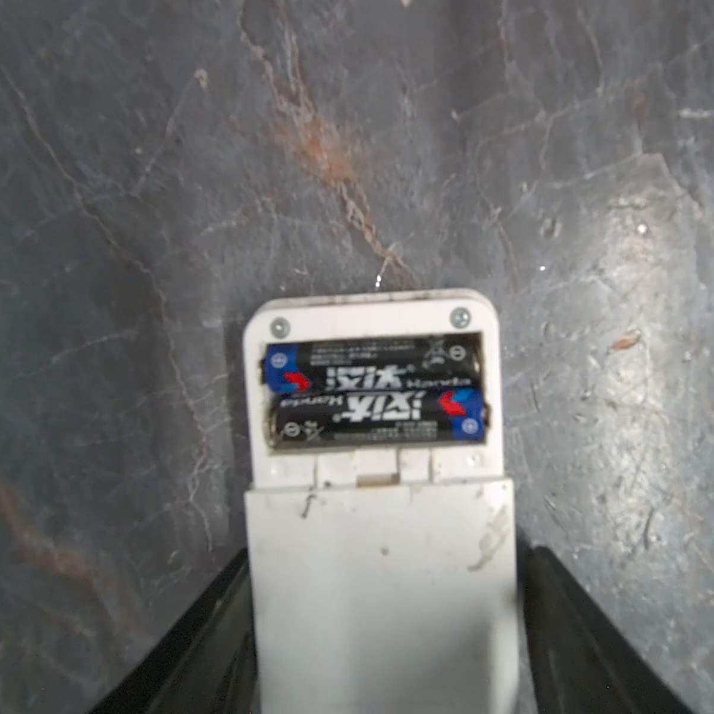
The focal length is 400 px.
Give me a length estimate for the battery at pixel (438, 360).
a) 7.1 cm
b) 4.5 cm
b
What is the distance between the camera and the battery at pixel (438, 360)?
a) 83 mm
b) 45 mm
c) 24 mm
a
